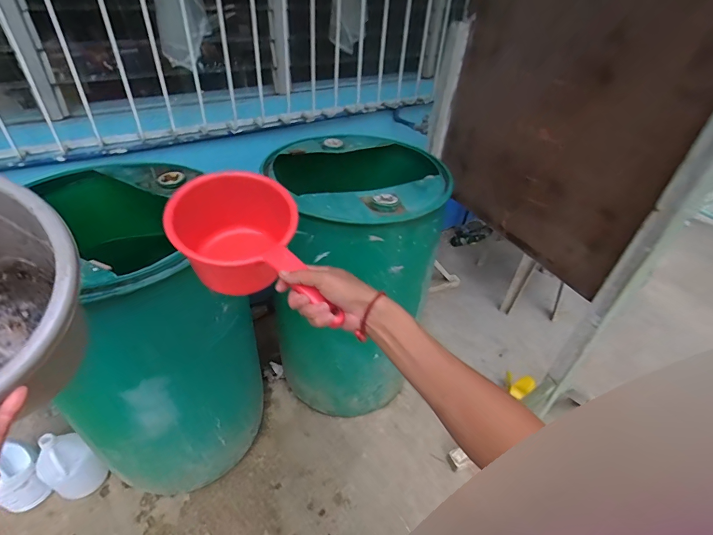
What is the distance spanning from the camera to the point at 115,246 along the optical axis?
116.9 cm

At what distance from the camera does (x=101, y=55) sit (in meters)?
0.999

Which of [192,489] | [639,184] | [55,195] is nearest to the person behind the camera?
[639,184]

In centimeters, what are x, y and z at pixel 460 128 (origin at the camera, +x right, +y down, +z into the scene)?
(39.0, -52.2, 141.6)

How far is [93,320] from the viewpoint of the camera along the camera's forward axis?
66.5 centimetres

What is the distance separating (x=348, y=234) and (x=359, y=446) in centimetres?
90.9

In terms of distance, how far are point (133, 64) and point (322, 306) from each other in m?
1.059

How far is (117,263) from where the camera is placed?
46.68 inches

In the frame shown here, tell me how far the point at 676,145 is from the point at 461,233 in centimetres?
194.5

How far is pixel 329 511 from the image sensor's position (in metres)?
1.260

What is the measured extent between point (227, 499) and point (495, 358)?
1313mm

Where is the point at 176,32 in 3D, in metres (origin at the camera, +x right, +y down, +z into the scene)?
(-0.618, -0.806, 1.271)

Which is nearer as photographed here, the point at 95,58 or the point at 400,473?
the point at 95,58

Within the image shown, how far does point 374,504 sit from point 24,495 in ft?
3.638

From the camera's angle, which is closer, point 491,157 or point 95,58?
point 95,58

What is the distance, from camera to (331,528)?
1.219 m

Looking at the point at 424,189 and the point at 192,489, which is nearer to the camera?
the point at 424,189

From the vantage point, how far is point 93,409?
85.4cm

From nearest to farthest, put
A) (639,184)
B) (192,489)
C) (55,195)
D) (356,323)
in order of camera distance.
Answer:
(356,323) → (639,184) → (55,195) → (192,489)

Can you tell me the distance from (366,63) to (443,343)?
1327 mm

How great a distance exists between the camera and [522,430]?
1.260 ft

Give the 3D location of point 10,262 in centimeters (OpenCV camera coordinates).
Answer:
(-45.2, -0.6, 47.4)

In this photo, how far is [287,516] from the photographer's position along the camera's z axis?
1242mm
